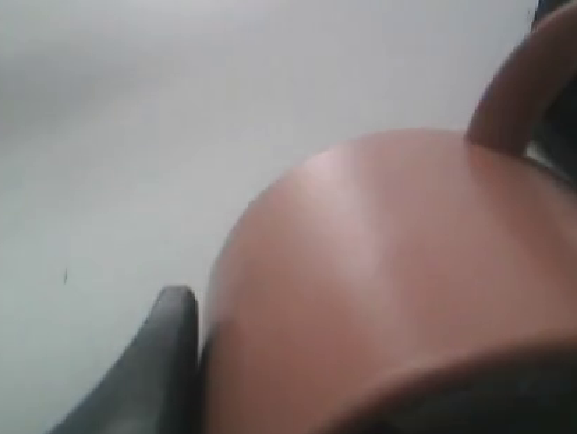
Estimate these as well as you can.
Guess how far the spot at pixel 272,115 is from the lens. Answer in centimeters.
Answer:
38.4 centimeters.
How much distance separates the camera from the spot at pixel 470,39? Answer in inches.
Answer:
15.4 inches.
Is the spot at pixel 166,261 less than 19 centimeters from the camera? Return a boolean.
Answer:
False
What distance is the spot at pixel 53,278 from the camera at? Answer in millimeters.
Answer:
350 millimeters.
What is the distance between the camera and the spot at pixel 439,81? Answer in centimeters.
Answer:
38.1 centimeters.
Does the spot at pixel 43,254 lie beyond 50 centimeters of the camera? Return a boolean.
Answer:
False
